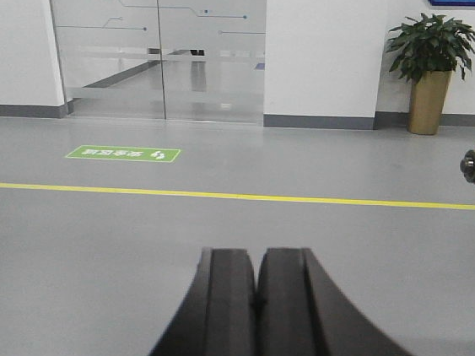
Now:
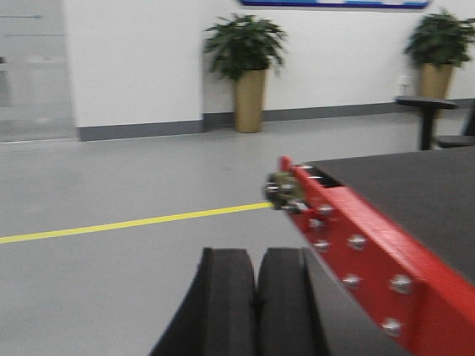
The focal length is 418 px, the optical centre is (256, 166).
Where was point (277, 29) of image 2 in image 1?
[469, 30]
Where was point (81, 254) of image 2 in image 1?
[257, 216]
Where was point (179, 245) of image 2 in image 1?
[339, 225]
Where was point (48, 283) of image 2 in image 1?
[231, 233]
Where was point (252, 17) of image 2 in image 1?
[442, 17]
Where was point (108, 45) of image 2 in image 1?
[297, 42]
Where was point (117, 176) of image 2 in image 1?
[290, 159]
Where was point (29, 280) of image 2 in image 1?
[218, 227]
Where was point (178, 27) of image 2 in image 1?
[364, 26]
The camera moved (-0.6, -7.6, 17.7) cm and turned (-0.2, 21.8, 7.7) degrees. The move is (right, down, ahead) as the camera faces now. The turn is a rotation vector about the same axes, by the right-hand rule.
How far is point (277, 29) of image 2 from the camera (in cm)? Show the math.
Same point in image 1: (469, 30)
Lens distortion: small
With the camera's turn undone = (469, 30) rotated by (0.2, -21.8, -7.7) degrees = (277, 27)
Parallax in y = 27 - 29 = -2 px, too small to triangulate
Depth by eye ~ 320.1 cm
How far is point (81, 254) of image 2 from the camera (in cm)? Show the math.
Same point in image 1: (257, 216)
Lens distortion: small
With the camera's turn undone = (257, 216) rotated by (0.2, -21.8, -7.7) degrees = (98, 229)
Parallax in y = 229 - 254 = -25 px
Pixels from centre = 229 - 166 = 63 px
Depth = (focal length * move down - pixels from centre * move ahead) / parallax = (418 * (-7.6) - 63 * 17.7) / (-25) = (-3176.8 - 1115.1) / (-25) = -4291.9 / (-25) = 171.7 cm
